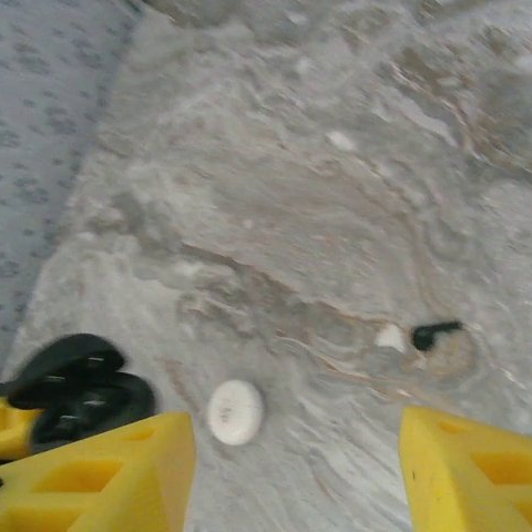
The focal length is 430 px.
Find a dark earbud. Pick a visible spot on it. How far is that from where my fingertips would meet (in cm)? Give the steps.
Where the fingertips would meet: at (296, 430), depth ≈ 9.3 cm
Dark earbud: at (437, 330), depth ≈ 28.2 cm
Forward = object depth − fingertip depth = 28.2 − 9.3 = 18.9 cm
Right of the fingertips ≈ 9.4 cm
Down from the fingertips ≈ 0.7 cm
Total distance = √(forward² + right² + down²) = √(18.9² + 9.4² + 0.7²) = 21.1 cm
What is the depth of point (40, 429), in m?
0.162
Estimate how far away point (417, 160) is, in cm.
33.2
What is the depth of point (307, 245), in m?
0.365
